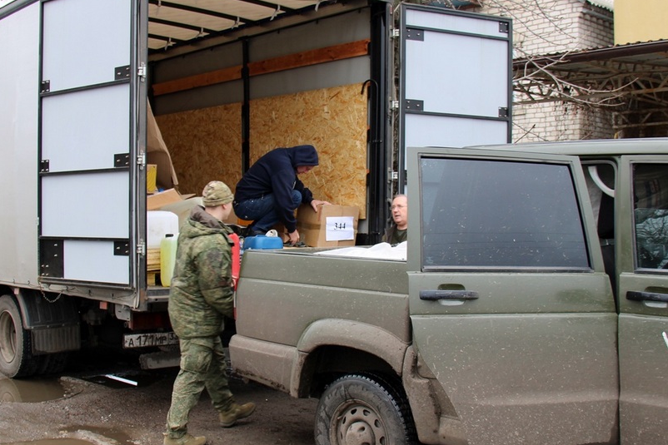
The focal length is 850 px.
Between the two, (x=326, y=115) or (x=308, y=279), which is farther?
(x=326, y=115)

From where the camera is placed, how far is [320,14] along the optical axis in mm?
8591

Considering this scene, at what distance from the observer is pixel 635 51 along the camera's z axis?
43.9 ft

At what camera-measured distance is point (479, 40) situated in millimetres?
7822

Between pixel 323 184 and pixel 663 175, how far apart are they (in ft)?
15.8

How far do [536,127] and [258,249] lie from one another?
1555 cm

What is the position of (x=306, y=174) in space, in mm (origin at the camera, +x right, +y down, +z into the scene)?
(-292, -498, 8826)

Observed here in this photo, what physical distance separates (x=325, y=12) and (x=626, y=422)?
223 inches

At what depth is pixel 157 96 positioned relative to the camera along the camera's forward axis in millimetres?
11029

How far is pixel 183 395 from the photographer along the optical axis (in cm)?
577

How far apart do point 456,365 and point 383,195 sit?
13.9 feet

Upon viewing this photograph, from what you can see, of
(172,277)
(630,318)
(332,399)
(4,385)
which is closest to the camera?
(630,318)

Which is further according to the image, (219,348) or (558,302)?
(219,348)

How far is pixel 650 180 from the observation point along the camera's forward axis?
4.19 meters

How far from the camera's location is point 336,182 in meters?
8.55

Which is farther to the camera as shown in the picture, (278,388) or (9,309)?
(9,309)

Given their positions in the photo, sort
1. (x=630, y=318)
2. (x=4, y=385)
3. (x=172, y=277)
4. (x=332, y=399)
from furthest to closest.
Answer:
(x=4, y=385)
(x=172, y=277)
(x=332, y=399)
(x=630, y=318)

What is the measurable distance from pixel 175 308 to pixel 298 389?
1.34m

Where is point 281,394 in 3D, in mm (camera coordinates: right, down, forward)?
(-484, 1577, 7664)

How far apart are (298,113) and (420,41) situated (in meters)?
1.91

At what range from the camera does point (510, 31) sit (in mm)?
8003

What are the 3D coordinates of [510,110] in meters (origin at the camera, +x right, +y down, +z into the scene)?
(1.62, -1.03, 7.94)

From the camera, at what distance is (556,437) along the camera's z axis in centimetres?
399
